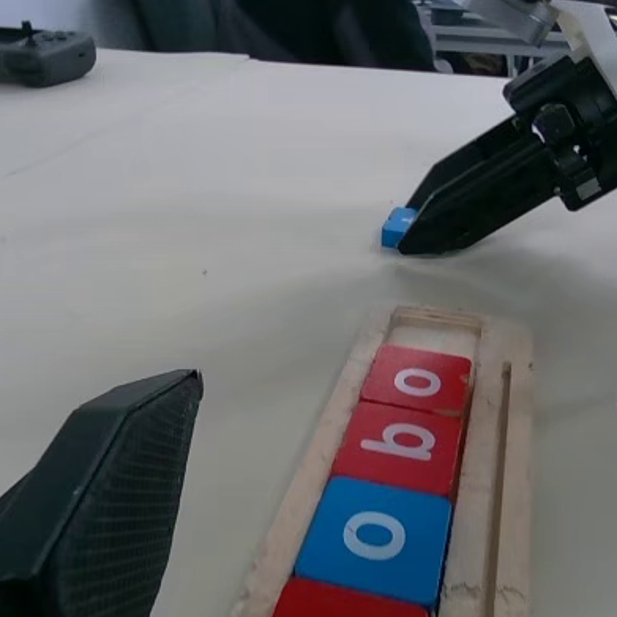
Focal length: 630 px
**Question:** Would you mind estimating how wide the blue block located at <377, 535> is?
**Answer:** ~35 mm

